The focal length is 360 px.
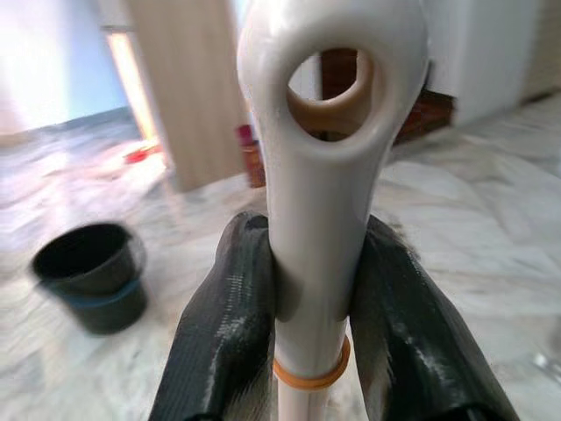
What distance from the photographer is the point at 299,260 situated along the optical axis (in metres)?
0.07

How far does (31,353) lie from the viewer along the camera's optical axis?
3.587ft

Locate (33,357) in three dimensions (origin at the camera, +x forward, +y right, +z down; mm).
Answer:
(1079, -754, 443)

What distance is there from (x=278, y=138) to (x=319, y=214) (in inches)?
0.63

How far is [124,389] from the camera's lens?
3.143 ft

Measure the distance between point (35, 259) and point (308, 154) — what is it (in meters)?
1.22

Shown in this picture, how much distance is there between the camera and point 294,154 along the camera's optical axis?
0.06 m

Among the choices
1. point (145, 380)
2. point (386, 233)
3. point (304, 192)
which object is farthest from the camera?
point (145, 380)

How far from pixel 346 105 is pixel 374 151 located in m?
0.01

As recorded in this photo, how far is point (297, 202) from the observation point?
0.219 ft

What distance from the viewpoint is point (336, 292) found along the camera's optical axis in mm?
80

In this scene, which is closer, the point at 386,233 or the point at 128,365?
the point at 386,233

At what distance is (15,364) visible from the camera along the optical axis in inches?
42.06

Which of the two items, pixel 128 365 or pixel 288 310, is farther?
pixel 128 365

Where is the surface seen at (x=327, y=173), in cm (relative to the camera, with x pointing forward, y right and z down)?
(6.2, 0.7, -0.6)

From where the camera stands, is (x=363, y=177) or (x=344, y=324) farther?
(x=344, y=324)

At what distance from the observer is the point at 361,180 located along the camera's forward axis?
0.07 m

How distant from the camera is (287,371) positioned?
0.336 feet

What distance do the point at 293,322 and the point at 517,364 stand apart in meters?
1.08

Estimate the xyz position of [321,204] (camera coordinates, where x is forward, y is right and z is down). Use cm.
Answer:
(6.6, 0.7, -0.1)

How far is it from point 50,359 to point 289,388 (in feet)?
4.09

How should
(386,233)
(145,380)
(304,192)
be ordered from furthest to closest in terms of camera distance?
(145,380) → (386,233) → (304,192)
